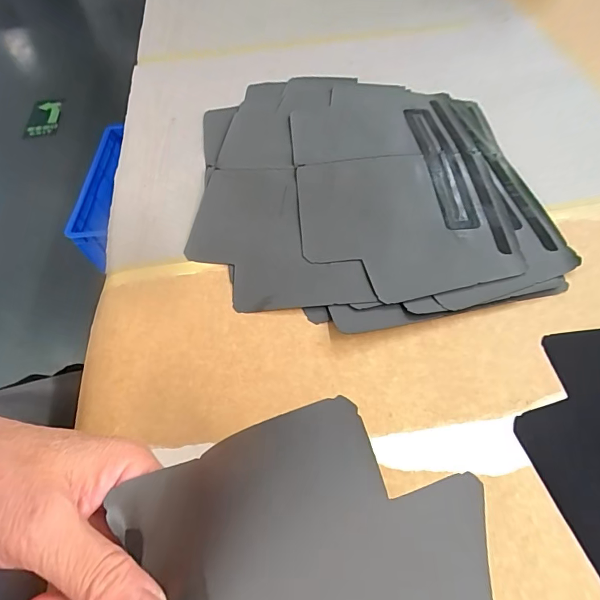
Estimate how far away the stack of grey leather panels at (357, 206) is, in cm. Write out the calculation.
Endpoints: (197, 208), (579, 263)
Physical size ~ 36.5 cm
Size in pixels = sqrt((579 - 197)**2 + (263 - 208)**2) = 386 px
Focal length ~ 410 px
Distance = focal length * physical size / size in pixels = 410 * 36.5 / 386 = 38.8 cm
